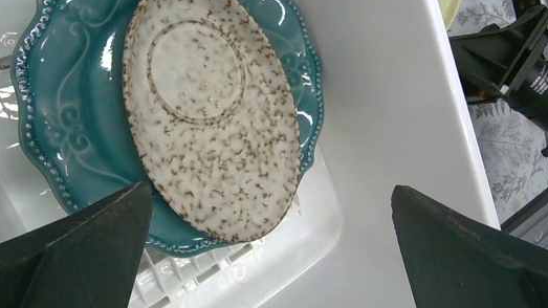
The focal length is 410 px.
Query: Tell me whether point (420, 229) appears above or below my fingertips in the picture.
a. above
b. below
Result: b
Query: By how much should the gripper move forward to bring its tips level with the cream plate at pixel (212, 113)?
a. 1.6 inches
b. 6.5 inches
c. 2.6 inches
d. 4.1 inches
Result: d
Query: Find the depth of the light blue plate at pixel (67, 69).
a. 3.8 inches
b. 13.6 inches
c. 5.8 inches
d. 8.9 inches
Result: d
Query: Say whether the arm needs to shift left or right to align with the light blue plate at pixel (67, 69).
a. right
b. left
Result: b
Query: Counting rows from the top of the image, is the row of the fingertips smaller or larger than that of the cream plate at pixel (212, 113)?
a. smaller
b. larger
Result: b
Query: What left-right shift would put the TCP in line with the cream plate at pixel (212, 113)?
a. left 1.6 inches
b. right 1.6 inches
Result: a
